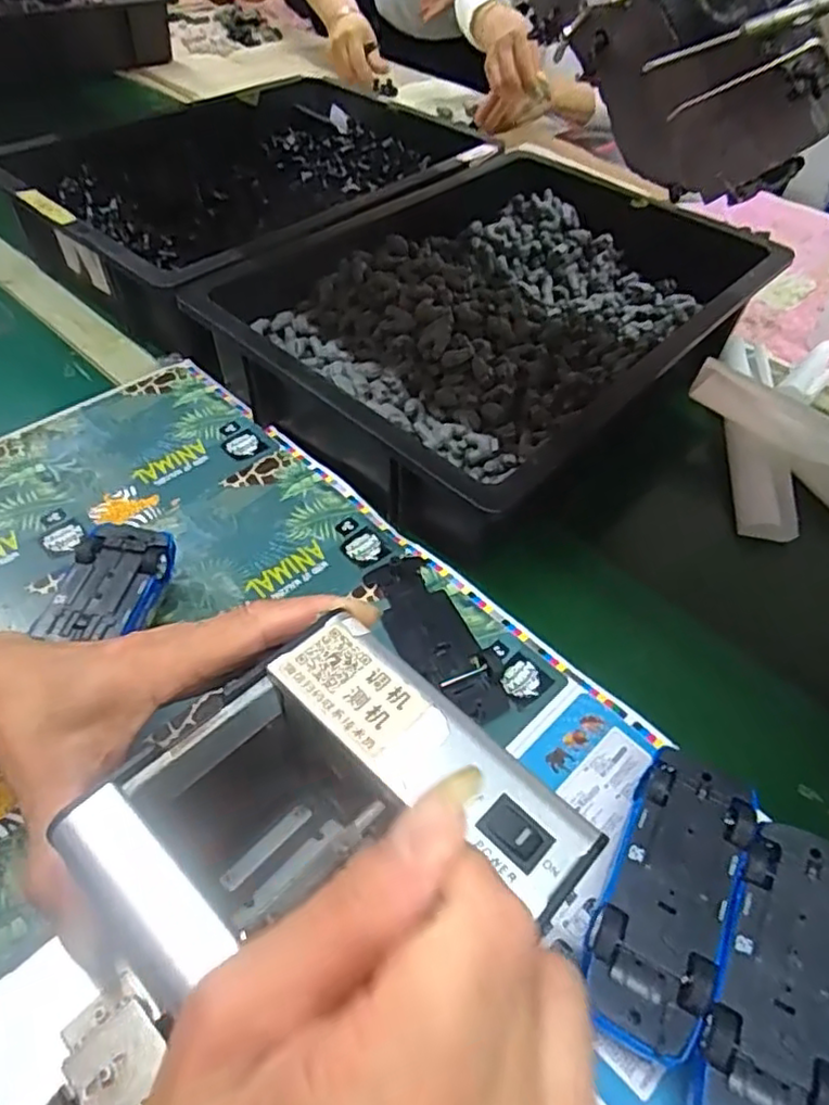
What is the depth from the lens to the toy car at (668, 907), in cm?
32.3
